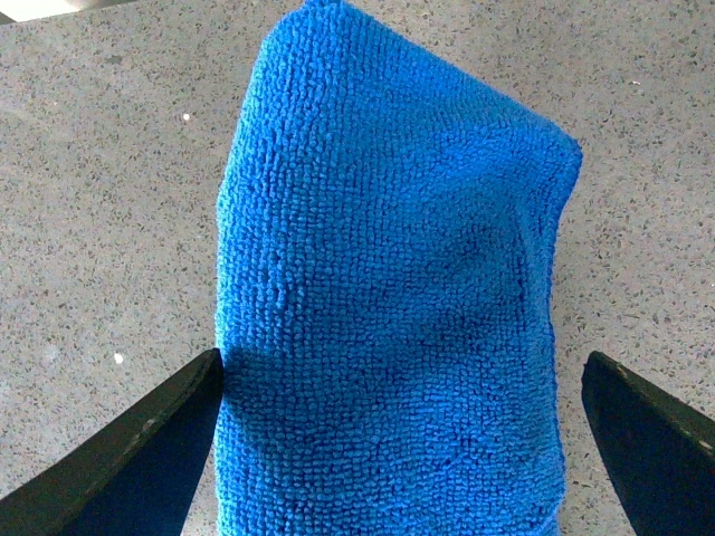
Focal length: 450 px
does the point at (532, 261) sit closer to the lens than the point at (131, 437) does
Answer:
No.
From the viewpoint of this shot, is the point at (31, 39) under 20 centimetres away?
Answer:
No.
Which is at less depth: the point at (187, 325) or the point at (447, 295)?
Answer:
The point at (447, 295).
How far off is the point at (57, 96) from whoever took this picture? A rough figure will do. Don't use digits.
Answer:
Thirty-two centimetres.
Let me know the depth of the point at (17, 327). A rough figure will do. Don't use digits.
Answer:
Thirty-one centimetres.
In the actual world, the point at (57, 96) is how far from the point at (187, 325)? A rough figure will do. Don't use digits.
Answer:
Twenty centimetres.
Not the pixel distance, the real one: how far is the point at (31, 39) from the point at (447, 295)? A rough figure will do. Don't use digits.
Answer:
Thirty-nine centimetres.
